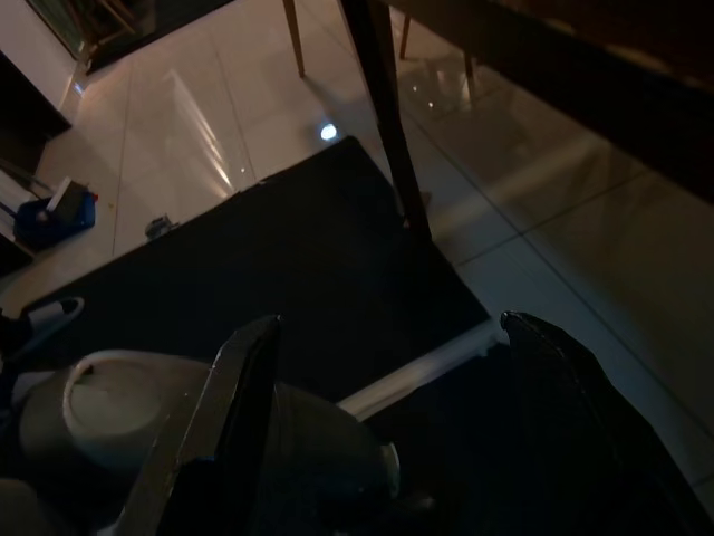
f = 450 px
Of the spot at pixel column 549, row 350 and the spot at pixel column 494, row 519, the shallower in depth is the spot at pixel column 549, row 350.
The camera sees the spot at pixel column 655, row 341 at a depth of 85.2 centimeters.
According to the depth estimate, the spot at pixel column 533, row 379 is 9.6 centimeters from the camera.
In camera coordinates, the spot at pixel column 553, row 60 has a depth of 29.4 centimeters.
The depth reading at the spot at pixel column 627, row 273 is 94.2 centimeters.
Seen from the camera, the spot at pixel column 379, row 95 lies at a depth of 86.7 centimeters.
